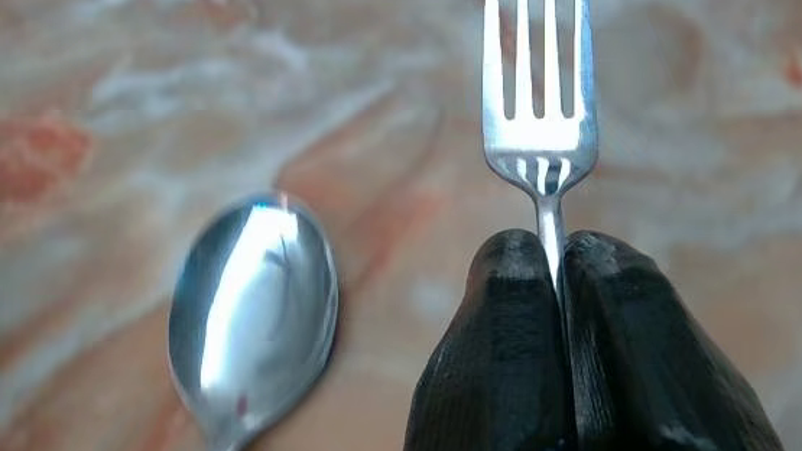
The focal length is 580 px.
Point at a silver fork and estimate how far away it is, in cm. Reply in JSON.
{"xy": [546, 152], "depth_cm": 12.9}
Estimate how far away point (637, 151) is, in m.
0.183
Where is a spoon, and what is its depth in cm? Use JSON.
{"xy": [252, 323], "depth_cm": 12.4}
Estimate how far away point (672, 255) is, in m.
0.156
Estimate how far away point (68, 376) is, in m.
0.140
